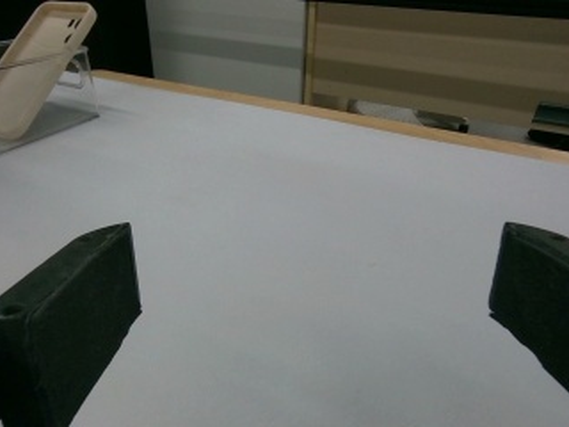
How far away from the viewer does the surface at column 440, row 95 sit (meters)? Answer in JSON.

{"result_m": 1.36}

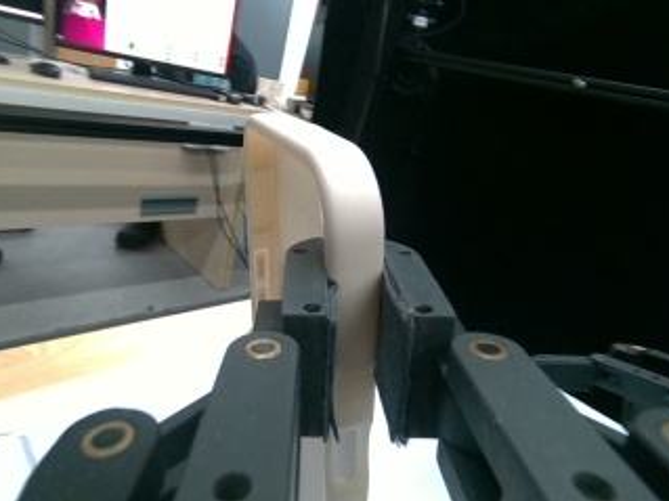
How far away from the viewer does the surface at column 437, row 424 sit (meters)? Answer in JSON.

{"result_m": 0.08}

